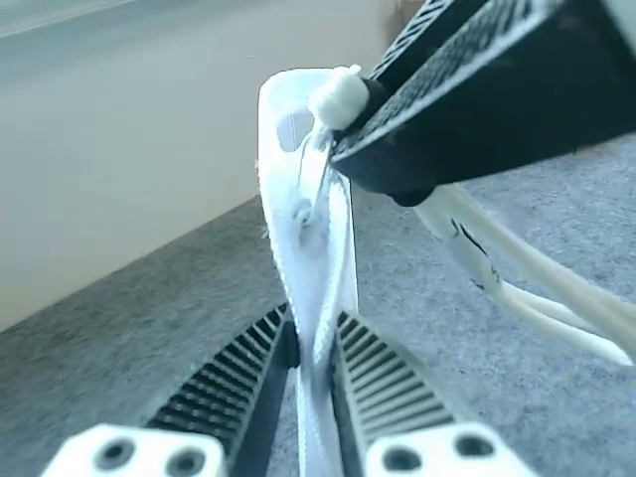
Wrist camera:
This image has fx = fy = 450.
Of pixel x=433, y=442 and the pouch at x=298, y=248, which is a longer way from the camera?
pouch at x=298, y=248
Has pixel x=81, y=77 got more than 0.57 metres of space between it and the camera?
No
